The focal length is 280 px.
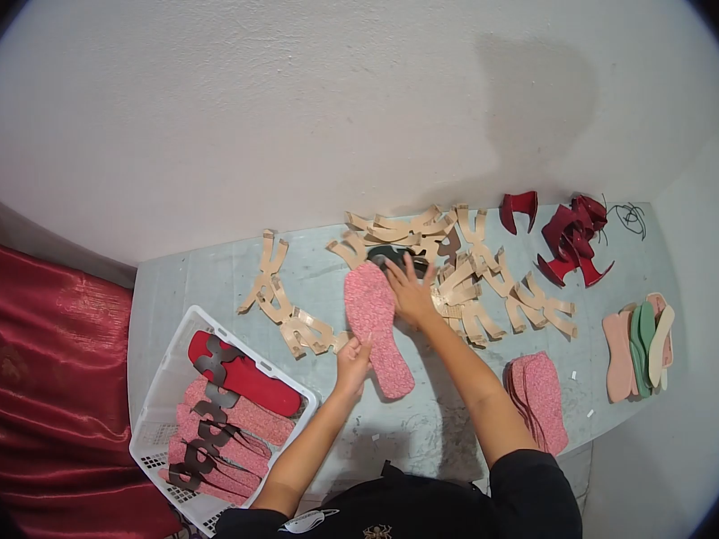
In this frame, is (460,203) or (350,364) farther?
(460,203)

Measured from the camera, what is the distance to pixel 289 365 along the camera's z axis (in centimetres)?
61.6

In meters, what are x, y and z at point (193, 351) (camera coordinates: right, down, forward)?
(-0.329, 0.164, 0.462)

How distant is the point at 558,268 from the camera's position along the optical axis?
596mm

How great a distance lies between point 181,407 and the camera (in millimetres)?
507

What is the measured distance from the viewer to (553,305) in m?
0.569

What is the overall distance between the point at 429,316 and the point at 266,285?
409mm

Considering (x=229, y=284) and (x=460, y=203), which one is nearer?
(x=460, y=203)

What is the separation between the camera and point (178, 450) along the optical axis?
0.431m

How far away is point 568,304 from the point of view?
54.7 cm

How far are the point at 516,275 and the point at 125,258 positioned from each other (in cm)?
121.1

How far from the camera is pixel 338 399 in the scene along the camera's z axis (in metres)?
0.411

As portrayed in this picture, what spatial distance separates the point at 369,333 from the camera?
1.557 ft

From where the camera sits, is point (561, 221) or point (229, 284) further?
point (229, 284)

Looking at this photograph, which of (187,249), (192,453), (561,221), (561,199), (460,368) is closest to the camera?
(460,368)

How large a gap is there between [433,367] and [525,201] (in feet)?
1.598

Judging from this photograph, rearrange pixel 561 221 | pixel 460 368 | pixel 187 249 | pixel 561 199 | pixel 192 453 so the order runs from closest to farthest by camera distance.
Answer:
1. pixel 460 368
2. pixel 192 453
3. pixel 561 221
4. pixel 561 199
5. pixel 187 249

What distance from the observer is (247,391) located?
459 millimetres

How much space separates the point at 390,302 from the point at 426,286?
0.350 feet

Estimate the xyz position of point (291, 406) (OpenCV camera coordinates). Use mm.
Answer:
(-123, 250, 452)

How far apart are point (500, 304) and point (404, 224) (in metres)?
0.309

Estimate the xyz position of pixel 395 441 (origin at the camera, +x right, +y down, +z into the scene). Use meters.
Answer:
(0.079, 0.379, 0.523)

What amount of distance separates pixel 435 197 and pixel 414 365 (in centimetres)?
39.4
